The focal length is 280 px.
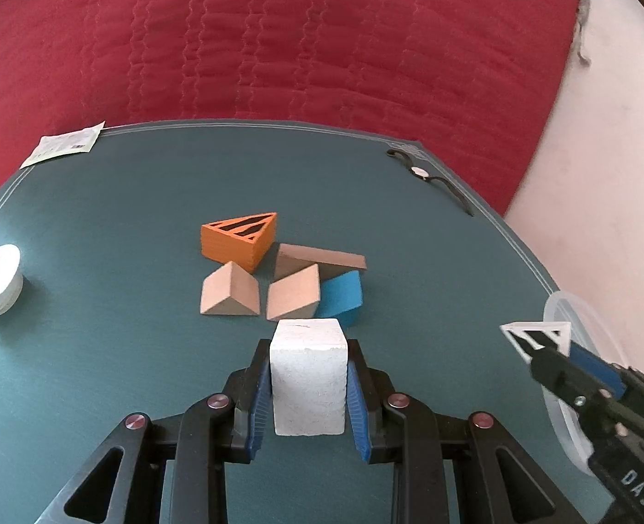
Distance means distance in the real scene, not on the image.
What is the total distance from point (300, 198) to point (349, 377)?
21.7cm

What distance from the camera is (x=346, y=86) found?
1.534 ft

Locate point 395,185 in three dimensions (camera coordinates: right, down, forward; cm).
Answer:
(10.1, -10.6, 37.2)

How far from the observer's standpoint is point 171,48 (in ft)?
1.06

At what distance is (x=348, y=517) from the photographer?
0.322ft

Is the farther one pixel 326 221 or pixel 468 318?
pixel 326 221

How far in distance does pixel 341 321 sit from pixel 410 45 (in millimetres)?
551

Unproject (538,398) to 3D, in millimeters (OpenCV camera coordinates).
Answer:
(188, 113, 170)

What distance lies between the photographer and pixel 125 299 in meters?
0.16

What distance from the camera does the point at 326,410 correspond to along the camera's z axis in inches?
4.26

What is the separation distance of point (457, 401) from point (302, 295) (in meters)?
0.13

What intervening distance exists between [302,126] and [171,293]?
40.1 cm

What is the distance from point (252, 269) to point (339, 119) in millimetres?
431

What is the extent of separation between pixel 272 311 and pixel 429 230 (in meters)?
0.21

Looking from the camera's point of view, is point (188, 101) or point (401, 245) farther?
point (188, 101)

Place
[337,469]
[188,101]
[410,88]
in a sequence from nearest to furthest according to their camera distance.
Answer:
[337,469] → [188,101] → [410,88]

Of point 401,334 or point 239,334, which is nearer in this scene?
point 239,334

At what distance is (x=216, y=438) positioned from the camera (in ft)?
0.22

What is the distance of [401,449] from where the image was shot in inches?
2.47

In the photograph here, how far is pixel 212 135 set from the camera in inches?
14.53

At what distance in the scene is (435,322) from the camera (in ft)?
0.68

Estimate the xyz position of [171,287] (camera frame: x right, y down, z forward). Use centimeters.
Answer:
(-10.3, 1.7, 17.5)

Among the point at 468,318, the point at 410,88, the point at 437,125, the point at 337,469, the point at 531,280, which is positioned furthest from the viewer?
the point at 437,125
